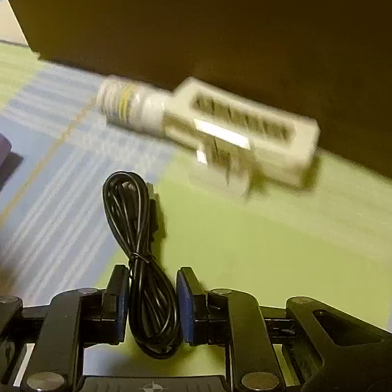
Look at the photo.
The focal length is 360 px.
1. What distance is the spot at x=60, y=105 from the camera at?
Approximately 244 mm
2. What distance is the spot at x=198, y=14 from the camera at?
Approximately 172 mm
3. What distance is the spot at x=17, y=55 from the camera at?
Approximately 282 mm
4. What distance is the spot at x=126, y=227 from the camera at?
Approximately 162 mm
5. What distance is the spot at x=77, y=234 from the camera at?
Approximately 191 mm
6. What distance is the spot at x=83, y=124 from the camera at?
Approximately 233 mm
